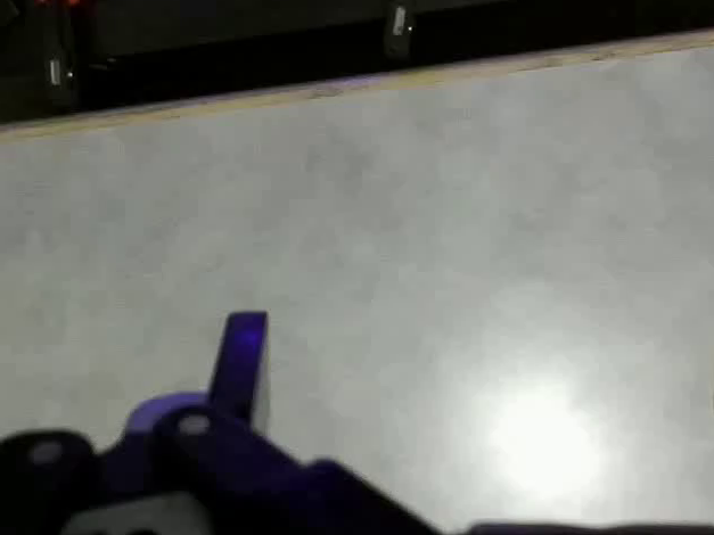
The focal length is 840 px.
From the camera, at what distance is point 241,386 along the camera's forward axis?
128 mm

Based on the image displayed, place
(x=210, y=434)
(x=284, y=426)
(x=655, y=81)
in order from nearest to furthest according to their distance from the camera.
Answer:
1. (x=210, y=434)
2. (x=655, y=81)
3. (x=284, y=426)

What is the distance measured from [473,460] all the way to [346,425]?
0.318 ft

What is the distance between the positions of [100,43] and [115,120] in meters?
0.095

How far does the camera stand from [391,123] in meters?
0.583

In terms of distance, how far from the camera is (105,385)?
0.618 meters

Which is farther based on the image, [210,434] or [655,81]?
[655,81]

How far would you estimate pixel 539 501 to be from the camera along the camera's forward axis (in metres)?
0.628

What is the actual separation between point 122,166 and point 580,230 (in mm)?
328

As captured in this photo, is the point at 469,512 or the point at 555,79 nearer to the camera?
the point at 555,79

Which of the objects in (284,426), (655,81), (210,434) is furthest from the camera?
(284,426)

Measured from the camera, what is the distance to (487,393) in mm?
615

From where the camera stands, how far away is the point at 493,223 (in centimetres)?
59.4

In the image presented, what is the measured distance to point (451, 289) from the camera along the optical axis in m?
0.602

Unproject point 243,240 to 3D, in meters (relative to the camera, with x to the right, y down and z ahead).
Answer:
(-0.082, -0.019, 0.599)

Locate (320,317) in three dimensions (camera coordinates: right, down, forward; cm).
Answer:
(-2.7, 3.6, 60.7)

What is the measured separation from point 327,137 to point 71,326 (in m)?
0.233

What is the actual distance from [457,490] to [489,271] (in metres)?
0.166

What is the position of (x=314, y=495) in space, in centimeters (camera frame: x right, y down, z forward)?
(-0.5, 2.5, 9.3)

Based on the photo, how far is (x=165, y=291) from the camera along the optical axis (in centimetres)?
60.6

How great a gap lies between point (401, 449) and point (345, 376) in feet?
0.227

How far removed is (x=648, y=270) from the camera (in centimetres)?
59.8

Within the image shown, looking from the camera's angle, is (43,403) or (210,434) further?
(43,403)
